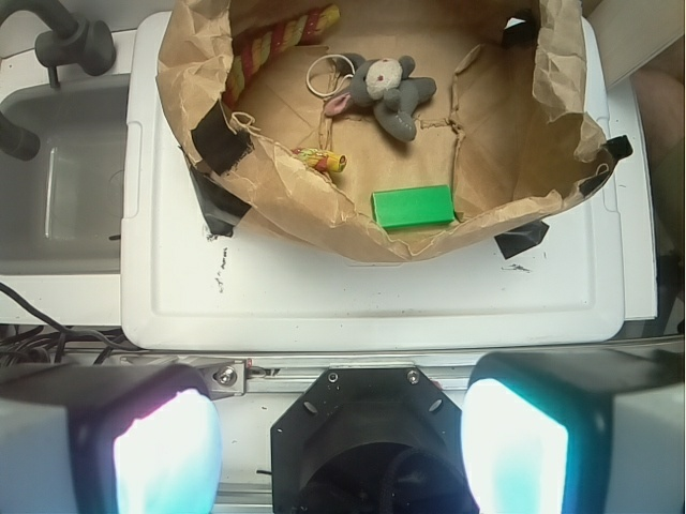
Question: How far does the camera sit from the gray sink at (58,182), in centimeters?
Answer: about 33.6 centimeters

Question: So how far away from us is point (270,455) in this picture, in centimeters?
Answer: about 28.7 centimeters

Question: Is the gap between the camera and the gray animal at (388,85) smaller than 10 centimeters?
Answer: no

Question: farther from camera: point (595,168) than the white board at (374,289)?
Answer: no

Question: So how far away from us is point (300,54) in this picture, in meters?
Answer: about 0.285 meters

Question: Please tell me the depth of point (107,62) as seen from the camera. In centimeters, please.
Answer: about 30.7 centimeters

